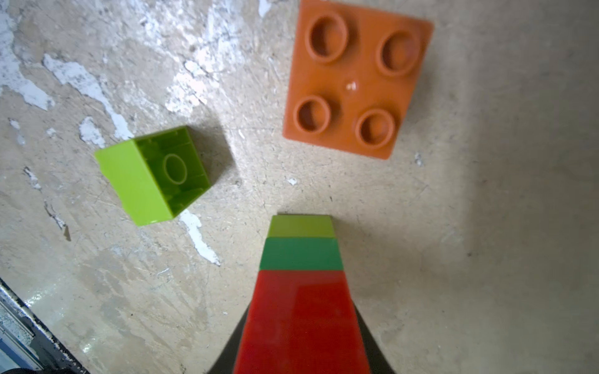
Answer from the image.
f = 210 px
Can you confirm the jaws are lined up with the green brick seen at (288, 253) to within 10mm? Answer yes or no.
No
